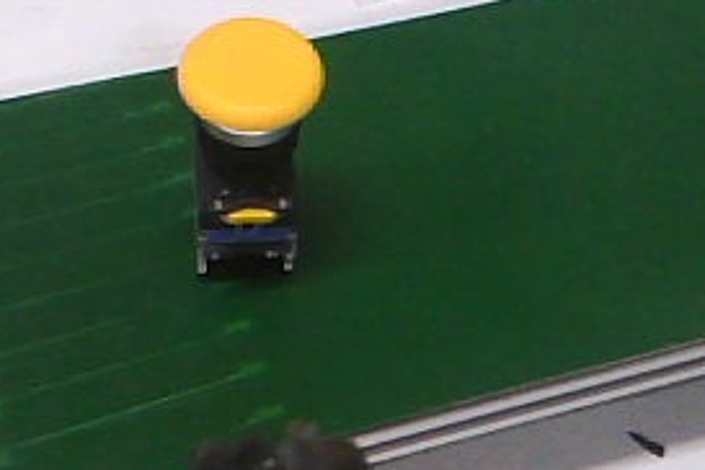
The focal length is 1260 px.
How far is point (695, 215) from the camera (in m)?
0.401
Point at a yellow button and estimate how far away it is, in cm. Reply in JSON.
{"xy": [251, 73], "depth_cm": 31.7}
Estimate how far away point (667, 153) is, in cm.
41.6
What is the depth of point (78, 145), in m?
0.406
